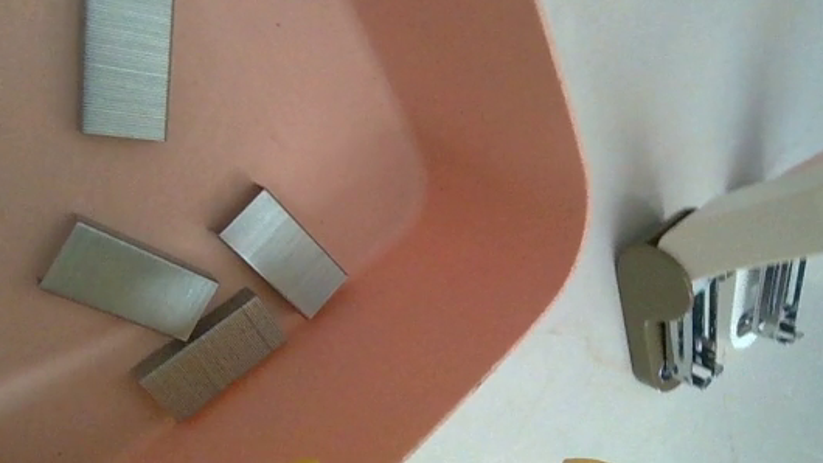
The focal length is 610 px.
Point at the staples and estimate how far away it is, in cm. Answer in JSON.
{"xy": [208, 353], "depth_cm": 11.7}
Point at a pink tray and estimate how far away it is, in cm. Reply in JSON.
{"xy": [479, 93], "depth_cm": 11.0}
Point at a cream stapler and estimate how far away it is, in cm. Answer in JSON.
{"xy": [743, 264], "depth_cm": 15.5}
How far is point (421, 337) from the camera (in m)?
0.114
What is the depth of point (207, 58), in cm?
10.8
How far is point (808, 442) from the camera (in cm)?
33.0
